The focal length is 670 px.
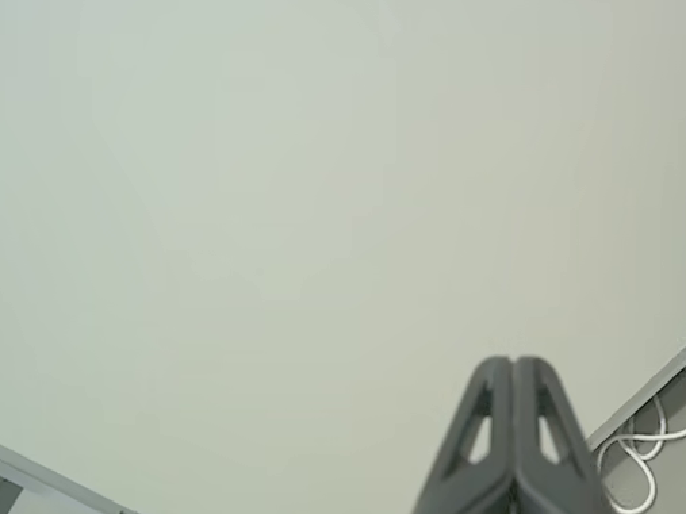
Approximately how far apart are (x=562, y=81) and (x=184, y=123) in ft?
1.263

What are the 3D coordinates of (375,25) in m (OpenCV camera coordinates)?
(0.033, -0.222, 0.682)

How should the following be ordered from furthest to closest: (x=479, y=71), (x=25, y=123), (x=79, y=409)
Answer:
(x=79, y=409), (x=25, y=123), (x=479, y=71)

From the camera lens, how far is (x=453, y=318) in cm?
78.9

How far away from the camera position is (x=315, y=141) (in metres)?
0.736

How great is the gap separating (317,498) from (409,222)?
43.0 cm

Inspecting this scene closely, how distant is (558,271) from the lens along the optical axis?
0.744 metres

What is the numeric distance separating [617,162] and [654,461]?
40.6 cm

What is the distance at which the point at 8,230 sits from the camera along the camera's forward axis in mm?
835

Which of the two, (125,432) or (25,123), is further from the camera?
(125,432)

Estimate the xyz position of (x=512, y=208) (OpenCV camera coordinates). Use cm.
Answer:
(18.2, -5.5, 72.6)

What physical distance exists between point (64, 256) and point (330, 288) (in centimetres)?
29.2

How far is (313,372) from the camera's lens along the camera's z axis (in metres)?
0.848

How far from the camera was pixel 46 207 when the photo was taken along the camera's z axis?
816mm

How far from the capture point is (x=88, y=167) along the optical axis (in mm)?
789

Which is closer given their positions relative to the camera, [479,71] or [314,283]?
[479,71]

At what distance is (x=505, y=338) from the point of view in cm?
78.6

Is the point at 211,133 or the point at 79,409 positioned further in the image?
the point at 79,409

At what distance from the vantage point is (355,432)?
2.872 feet

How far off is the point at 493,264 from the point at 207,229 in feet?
1.035

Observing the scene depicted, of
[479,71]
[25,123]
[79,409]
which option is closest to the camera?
[479,71]

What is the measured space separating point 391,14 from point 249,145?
198 millimetres

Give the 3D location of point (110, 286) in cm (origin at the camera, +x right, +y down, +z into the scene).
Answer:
(-25.8, 3.7, 84.2)
